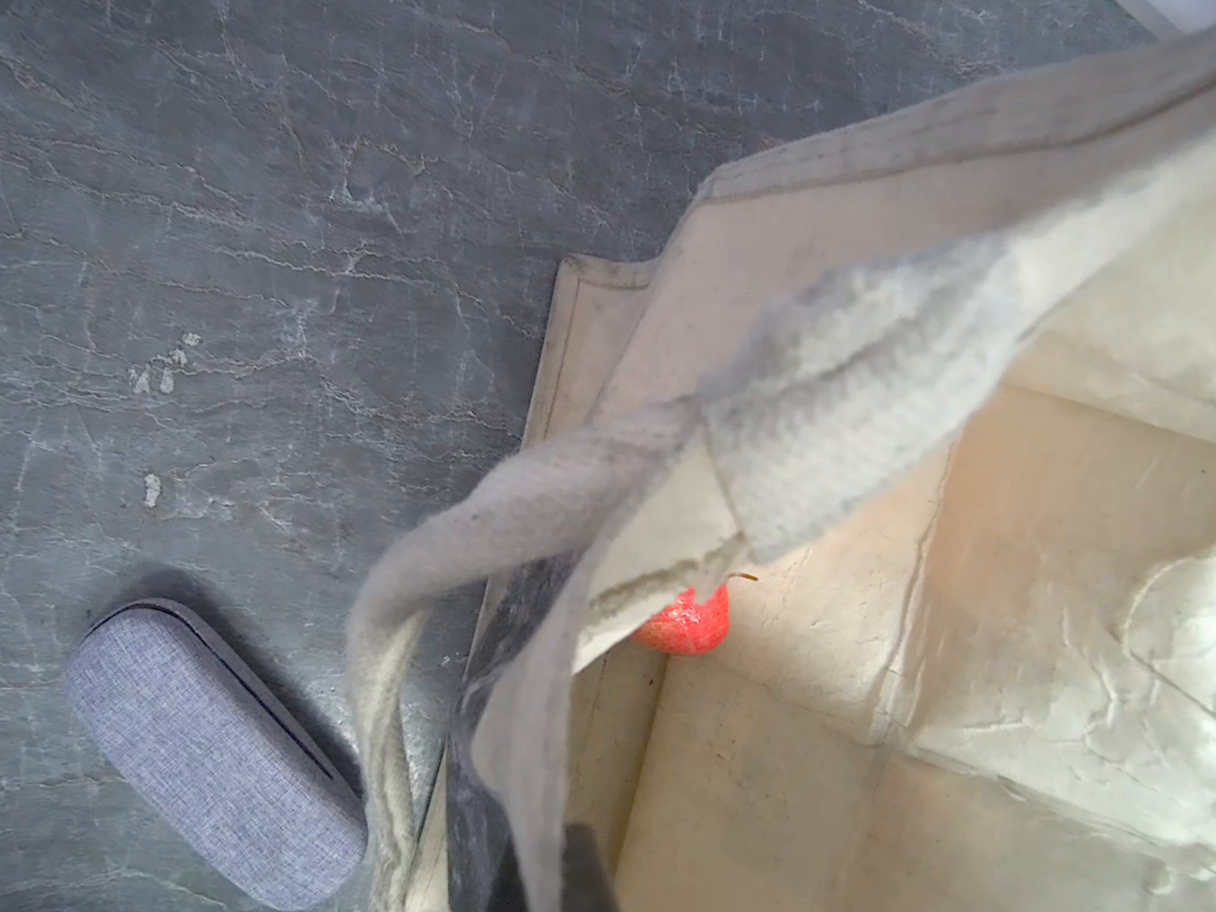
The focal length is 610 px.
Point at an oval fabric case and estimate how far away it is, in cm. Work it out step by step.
Position in the image: (177, 708)
Edge pixels: (97, 625), (339, 886)
Apparent span = √((339 - 97)² + (886 - 625)²) = 356 px
Real span ≈ 15.8 cm
Distance from the camera = focal length · real span / apparent span = 610 · 15.8 / 356 = 27.1 cm
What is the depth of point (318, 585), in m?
0.31
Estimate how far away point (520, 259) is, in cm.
31.6
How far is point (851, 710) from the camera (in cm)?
31.5
